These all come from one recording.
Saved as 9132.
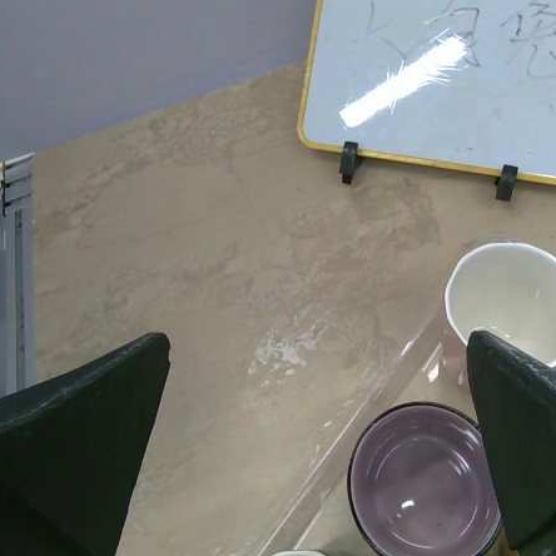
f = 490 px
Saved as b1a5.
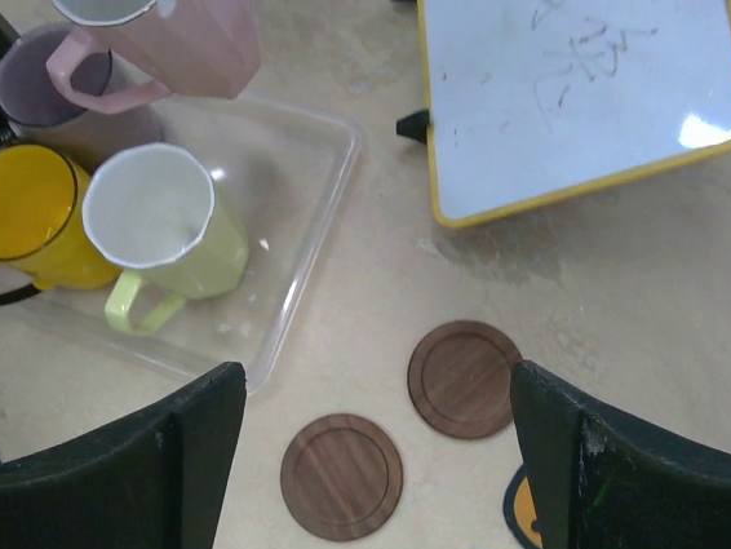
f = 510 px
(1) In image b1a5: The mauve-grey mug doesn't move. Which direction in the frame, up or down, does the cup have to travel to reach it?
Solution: Up.
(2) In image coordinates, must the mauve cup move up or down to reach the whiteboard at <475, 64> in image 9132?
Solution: Up.
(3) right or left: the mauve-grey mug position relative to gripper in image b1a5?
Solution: Left.
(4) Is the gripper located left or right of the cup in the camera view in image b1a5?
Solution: Right.
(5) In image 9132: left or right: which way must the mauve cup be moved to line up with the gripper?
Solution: Left.
